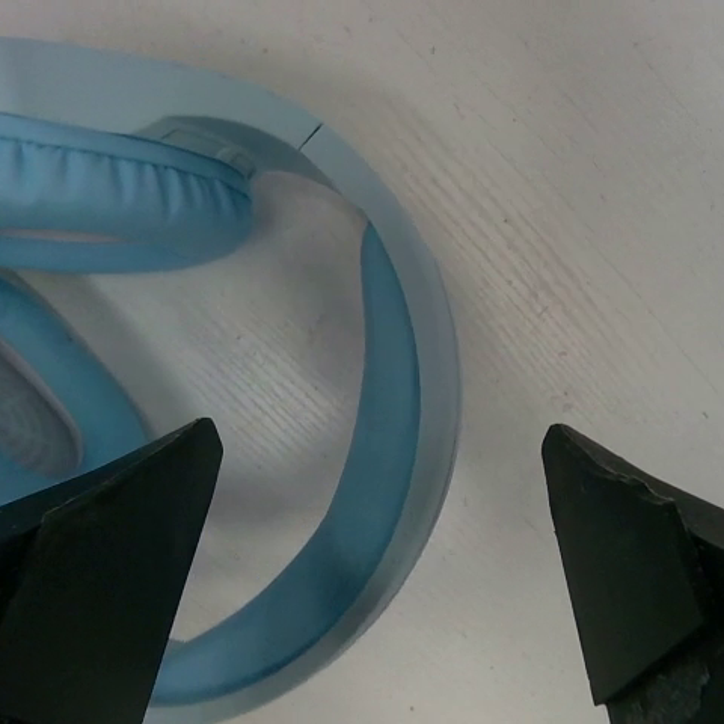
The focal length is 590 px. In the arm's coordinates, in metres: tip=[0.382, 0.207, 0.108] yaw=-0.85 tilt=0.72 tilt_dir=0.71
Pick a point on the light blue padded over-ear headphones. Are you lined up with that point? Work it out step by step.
Light blue padded over-ear headphones: at (74, 159)
Where the gripper would land if lowered vertically: (379, 436)
Gap right in the image ≈ -0.074 m
Gap up in the image ≈ 0.068 m
Image right, in the arm's axes = (cos(yaw), sin(yaw)) = (cos(-0.85), sin(-0.85)) = (0.660, -0.751)
Image up, in the arm's axes = (-sin(yaw), cos(yaw)) = (0.751, 0.660)
Move = gap right * image right + gap up * image up = -0.074 * (0.660, -0.751) + 0.068 * (0.751, 0.660) = (0.002, 0.100) m
New position = tip + move = (0.382, 0.207) + (0.002, 0.100) = (0.384, 0.307) m
Length of the move = sqrt(0.002^2 + 0.100^2) = 0.100 m
Lined up (within 0.02 m)? 0.100 >= 0.02, so no
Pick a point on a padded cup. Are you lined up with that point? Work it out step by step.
Padded cup: at (20, 192)
Where the gripper would land if lowered vertically: (379, 436)
Gap right in the image ≈ -0.085 m
Gap up in the image ≈ 0.059 m
Image right, in the arm's axes = (cos(yaw), sin(yaw)) = (cos(-0.85), sin(-0.85)) = (0.660, -0.751)
Image up, in the arm's axes = (-sin(yaw), cos(yaw)) = (0.751, 0.660)
Move = gap right * image right + gap up * image up = -0.085 * (0.660, -0.751) + 0.059 * (0.751, 0.660) = (-0.012, 0.103) m
New position = tip + move = (0.382, 0.207) + (-0.012, 0.103) = (0.370, 0.310) m
Length of the move = sqrt((-0.012)^2 + 0.103^2) = 0.104 m
Lined up (within 0.02 m)? 0.104 >= 0.02, so no
